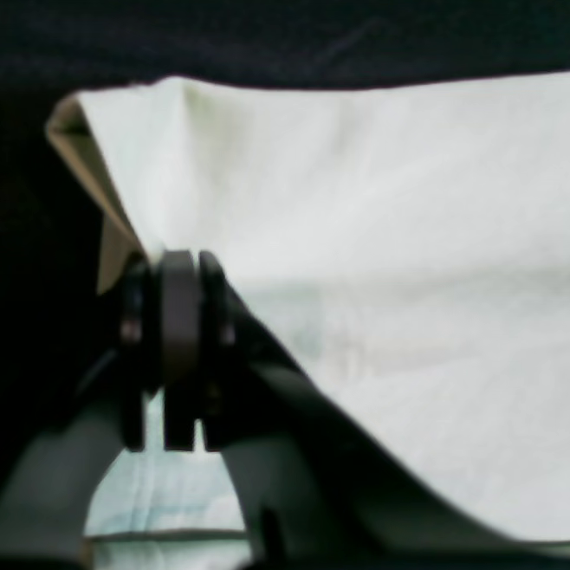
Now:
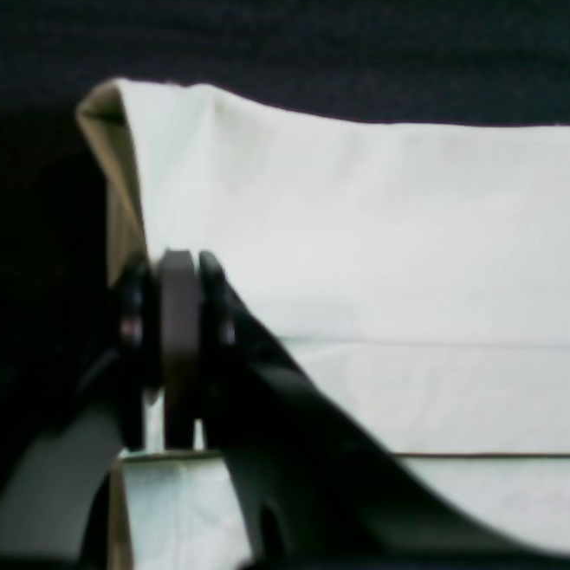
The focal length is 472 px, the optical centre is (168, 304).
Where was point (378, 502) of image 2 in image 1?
on the gripper
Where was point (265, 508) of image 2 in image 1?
on the gripper
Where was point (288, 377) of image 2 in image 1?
on the gripper
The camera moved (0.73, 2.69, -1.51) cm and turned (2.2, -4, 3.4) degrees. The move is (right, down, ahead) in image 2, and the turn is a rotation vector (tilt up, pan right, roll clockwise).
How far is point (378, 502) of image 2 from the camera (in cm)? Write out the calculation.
Match in image 1: it moves with the camera, so can't triangulate
Depth ≈ 5.2 cm
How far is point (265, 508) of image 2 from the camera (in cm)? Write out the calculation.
Match in image 1: it moves with the camera, so can't triangulate
Depth ≈ 7.7 cm
